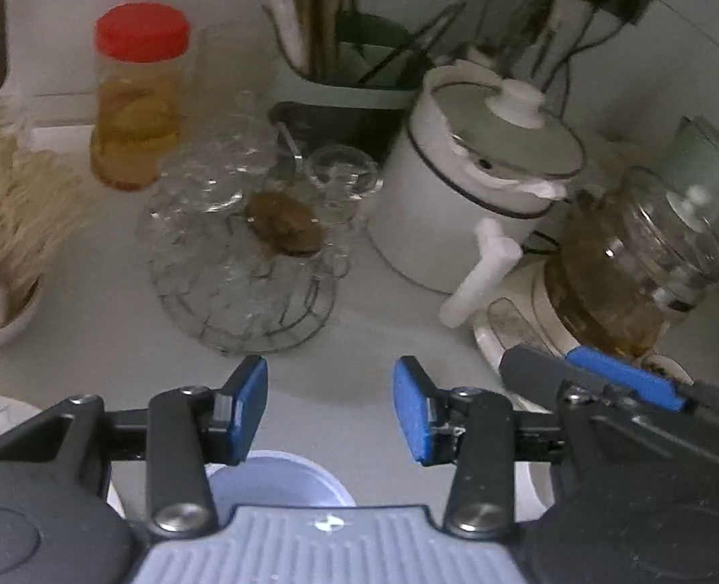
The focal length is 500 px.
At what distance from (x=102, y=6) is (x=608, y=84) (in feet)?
2.726

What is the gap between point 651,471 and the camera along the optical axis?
6.7cm

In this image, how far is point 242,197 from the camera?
1.109 feet

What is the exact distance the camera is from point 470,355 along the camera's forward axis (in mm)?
502

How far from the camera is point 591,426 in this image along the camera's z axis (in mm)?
91

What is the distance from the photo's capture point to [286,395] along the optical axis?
1.340 feet

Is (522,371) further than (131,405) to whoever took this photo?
No

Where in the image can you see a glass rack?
(246, 259)

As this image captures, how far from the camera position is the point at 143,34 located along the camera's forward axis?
0.367 metres

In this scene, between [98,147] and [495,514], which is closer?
[495,514]

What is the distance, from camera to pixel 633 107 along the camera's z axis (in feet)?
2.935

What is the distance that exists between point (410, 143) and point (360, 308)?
0.163 meters

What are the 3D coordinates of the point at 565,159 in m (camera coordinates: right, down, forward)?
(0.190, -0.118, 0.429)

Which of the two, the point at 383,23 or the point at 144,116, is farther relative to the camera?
the point at 383,23

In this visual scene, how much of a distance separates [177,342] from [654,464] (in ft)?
1.261

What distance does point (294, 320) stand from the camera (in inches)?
17.70

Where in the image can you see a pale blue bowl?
[279, 478]

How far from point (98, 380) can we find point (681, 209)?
1.748 feet

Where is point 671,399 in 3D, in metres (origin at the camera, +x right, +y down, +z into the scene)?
(0.124, 0.045, 0.172)
